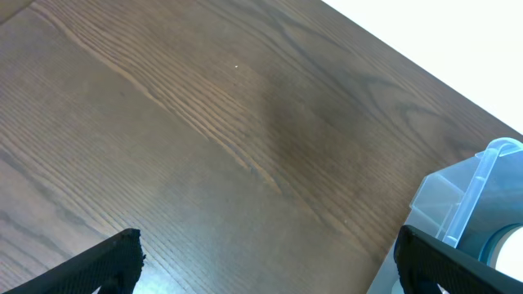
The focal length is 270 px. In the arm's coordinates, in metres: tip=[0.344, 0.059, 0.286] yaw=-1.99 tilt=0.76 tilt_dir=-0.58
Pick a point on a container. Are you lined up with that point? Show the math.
Container: at (467, 201)
Going straight down, the gripper lands at: (230, 230)
Offset right in the picture ~ 0.253 m
Offset up in the picture ~ 0.032 m
Picture right, in the arm's axes = (cos(yaw), sin(yaw)) = (cos(-1.99), sin(-1.99)) = (-0.407, -0.913)
Picture up, in the arm's axes = (-sin(yaw), cos(yaw)) = (0.913, -0.407)
Move = offset right * picture right + offset up * picture up = 0.253 * (-0.407, -0.913) + 0.032 * (0.913, -0.407) = (-0.074, -0.244) m
Target = tip + move = (0.344, 0.059) + (-0.074, -0.244) = (0.270, -0.185) m
Distance to move = sqrt((-0.074)**2 + (-0.244)**2) = 0.255 m
Lined up (within 0.02 m)? 0.255 >= 0.02, so no
